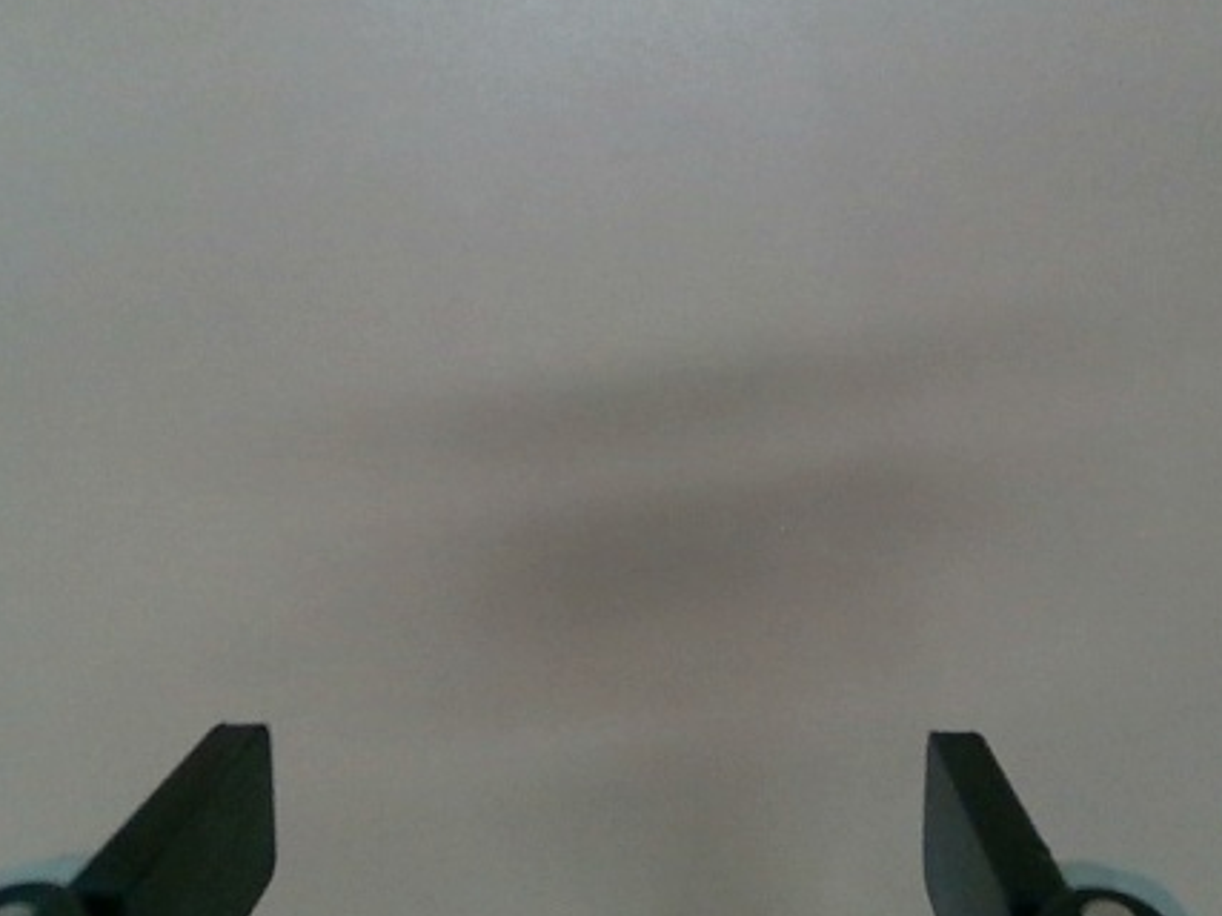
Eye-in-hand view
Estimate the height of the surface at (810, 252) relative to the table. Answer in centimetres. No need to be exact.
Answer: Roughly 0 centimeters
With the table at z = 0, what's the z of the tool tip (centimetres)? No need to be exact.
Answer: Roughly 41 centimeters
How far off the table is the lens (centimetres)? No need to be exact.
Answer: Roughly 56 centimeters
